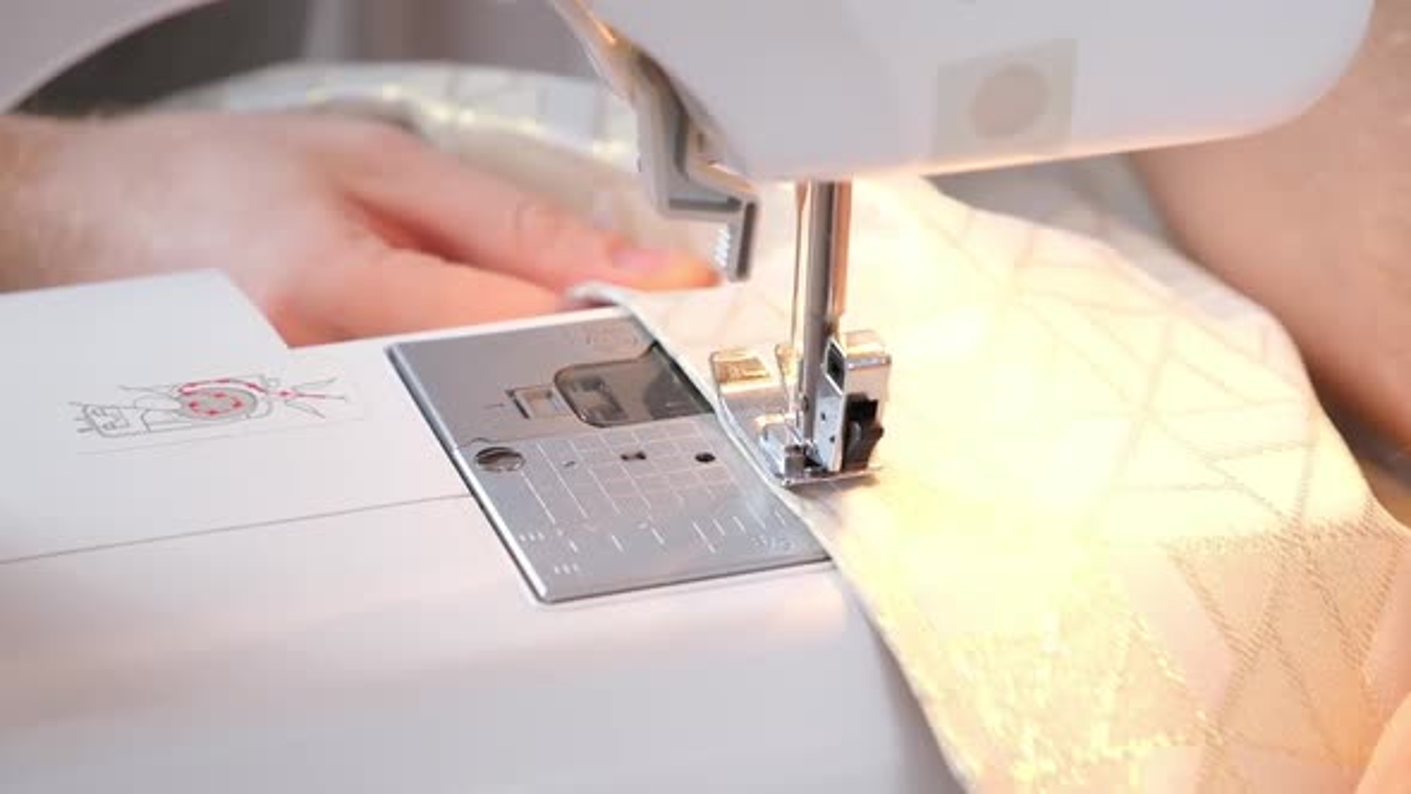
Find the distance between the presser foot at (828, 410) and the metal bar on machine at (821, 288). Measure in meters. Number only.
0.021

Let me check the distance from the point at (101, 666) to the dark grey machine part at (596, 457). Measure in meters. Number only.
0.101

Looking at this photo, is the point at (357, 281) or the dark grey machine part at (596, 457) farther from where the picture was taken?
point at (357, 281)

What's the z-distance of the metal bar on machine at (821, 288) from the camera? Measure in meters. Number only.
0.558

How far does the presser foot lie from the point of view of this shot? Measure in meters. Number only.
0.561

